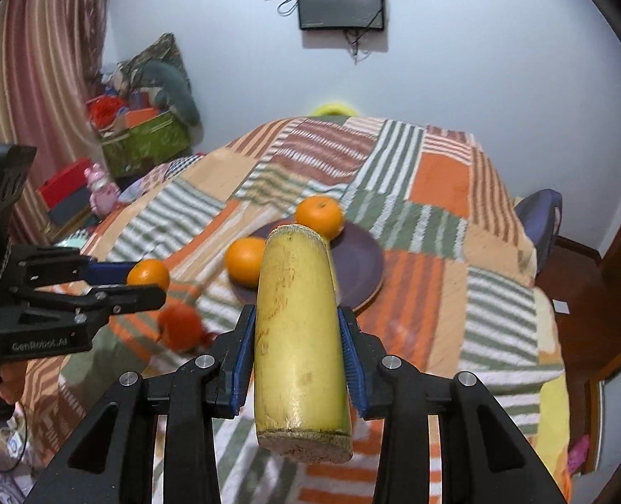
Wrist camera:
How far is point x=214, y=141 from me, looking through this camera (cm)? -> 148.2 centimeters
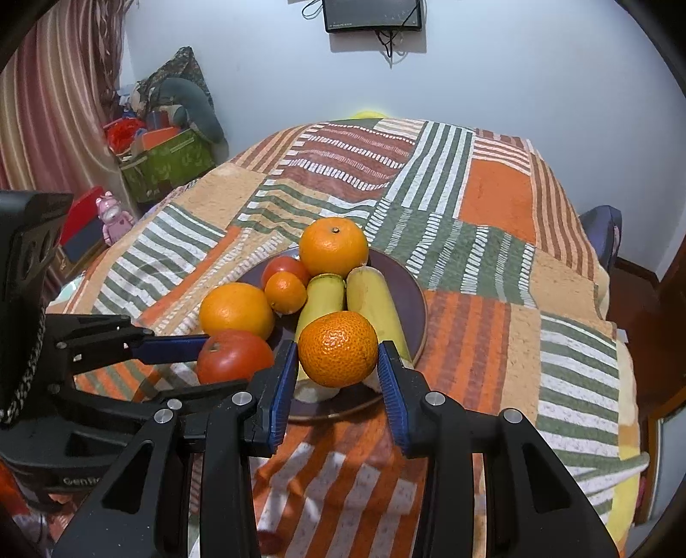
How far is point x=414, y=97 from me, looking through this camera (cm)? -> 88.5 centimeters
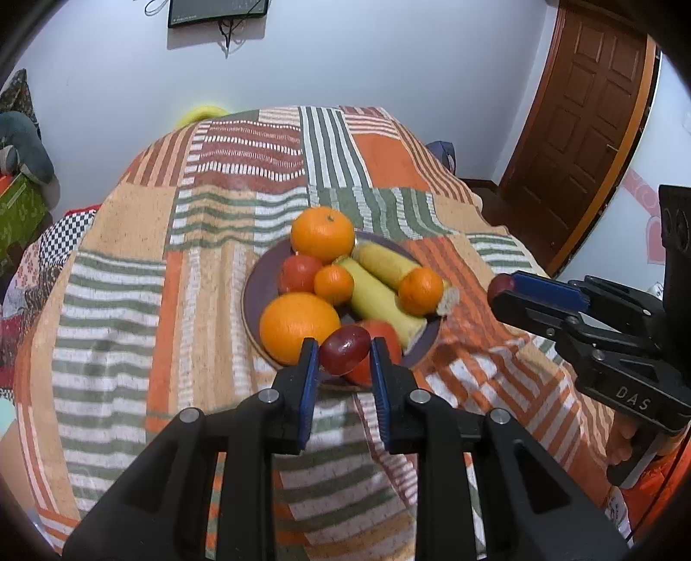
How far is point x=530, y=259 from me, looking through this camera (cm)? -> 37.9 centimeters
